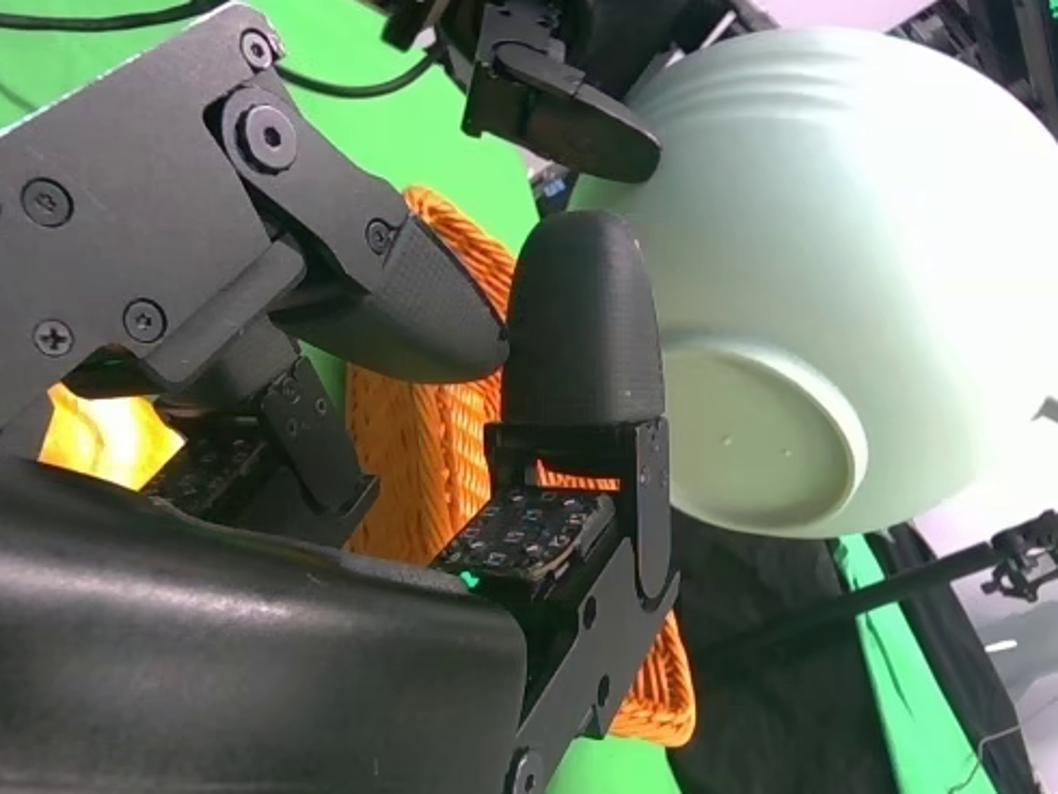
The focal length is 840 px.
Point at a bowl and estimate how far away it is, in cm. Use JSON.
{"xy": [853, 324], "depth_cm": 24.9}
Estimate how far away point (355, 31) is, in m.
0.73
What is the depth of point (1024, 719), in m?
1.62
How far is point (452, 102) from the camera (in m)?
0.86
